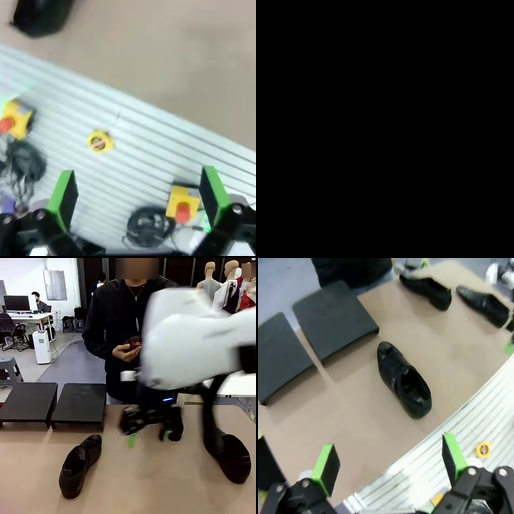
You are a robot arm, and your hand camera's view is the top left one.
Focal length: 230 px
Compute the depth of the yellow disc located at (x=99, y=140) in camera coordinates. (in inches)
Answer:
22.1 in
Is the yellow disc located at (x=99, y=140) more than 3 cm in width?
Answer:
yes
